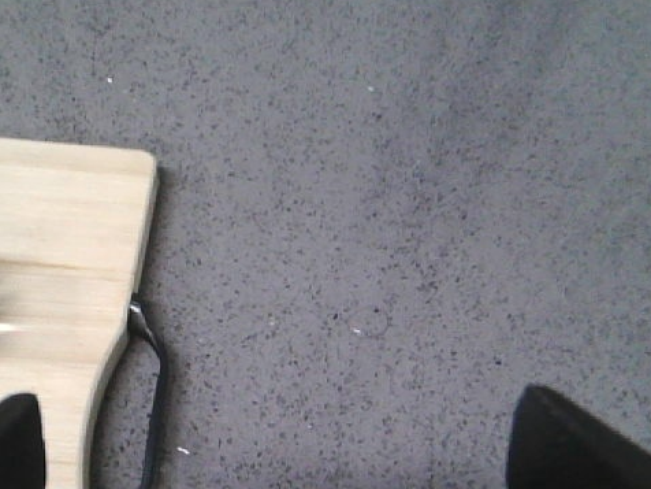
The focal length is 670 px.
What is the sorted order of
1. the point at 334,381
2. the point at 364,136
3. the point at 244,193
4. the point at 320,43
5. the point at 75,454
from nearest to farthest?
the point at 75,454 → the point at 334,381 → the point at 244,193 → the point at 364,136 → the point at 320,43

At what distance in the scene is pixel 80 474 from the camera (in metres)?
0.241

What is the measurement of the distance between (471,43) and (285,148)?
0.153m

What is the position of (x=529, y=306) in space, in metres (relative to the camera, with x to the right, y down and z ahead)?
(0.098, 0.030, 0.330)

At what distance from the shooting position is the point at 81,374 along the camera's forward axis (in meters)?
0.263

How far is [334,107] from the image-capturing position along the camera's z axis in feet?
1.283

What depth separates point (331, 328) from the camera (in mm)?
310

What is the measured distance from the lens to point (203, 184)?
1.141ft

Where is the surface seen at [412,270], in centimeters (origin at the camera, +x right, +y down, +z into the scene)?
(4.3, 1.3, 33.4)

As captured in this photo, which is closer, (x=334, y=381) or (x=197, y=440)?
(x=197, y=440)

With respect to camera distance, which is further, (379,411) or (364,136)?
(364,136)

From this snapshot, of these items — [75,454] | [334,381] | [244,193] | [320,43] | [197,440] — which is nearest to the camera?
[75,454]

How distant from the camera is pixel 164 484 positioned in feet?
0.858

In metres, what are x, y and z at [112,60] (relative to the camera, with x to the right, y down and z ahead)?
(-0.125, -0.108, 0.391)

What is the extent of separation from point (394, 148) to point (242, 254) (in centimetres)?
11.1

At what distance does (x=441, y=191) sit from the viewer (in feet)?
1.198

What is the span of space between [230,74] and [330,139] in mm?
75

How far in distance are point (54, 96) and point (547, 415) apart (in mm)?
341

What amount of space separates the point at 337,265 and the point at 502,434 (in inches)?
4.21

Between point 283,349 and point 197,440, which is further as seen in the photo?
point 283,349

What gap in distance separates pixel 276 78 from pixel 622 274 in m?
0.217

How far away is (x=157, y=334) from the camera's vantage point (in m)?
0.296

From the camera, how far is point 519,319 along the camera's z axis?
1.068ft
